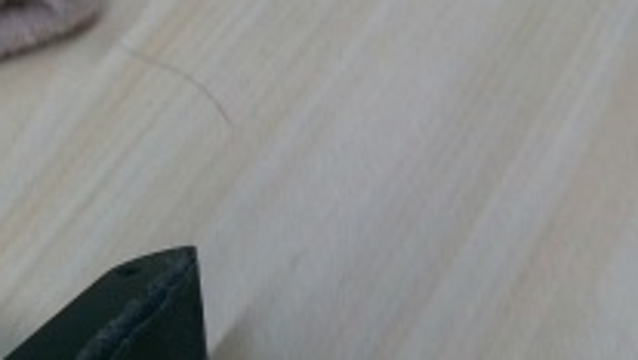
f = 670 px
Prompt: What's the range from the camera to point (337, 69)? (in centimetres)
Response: 13.4 centimetres

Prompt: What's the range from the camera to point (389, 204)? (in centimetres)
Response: 11.7 centimetres

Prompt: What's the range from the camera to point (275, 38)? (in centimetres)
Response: 14.0 centimetres

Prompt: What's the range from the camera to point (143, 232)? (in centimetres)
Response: 12.0 centimetres

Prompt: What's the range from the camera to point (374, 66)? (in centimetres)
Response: 13.4 centimetres

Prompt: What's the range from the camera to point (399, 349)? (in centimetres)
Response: 10.3 centimetres

